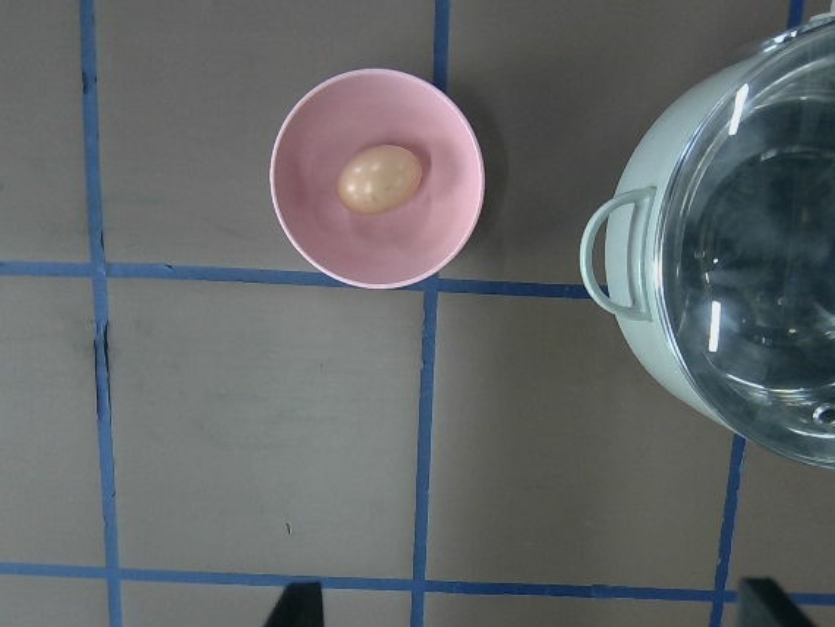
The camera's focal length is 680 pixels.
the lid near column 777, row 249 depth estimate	43.3 cm
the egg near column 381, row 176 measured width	5.4 cm
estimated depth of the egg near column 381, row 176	44.3 cm
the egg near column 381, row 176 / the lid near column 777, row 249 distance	25.9 cm
